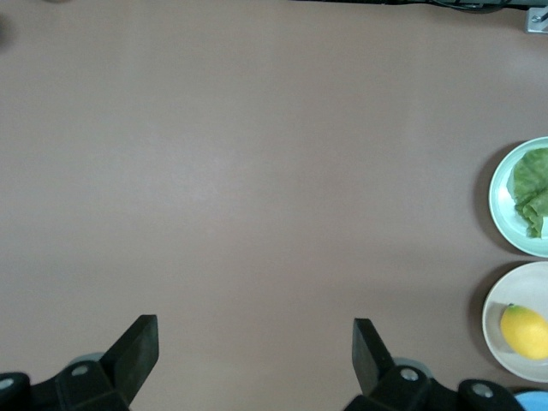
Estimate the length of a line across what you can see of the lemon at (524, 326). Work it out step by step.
Real size ≈ 7.6 cm
Edge pixels: (524, 306), (524, 356)
Size in the image = 356 - 306 = 50 px
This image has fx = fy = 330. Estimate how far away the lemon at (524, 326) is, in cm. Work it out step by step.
Depth = focal length * real size / size in the image = 330 * 7.6 / 50 = 50.2 cm
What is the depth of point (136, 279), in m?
0.59
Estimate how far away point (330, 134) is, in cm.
57.9
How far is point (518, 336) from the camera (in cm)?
51.9
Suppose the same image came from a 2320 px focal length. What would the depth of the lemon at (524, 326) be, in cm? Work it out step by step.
Depth = focal length * real size / size in the image = 2320 * 7.6 / 50 = 352.6 cm
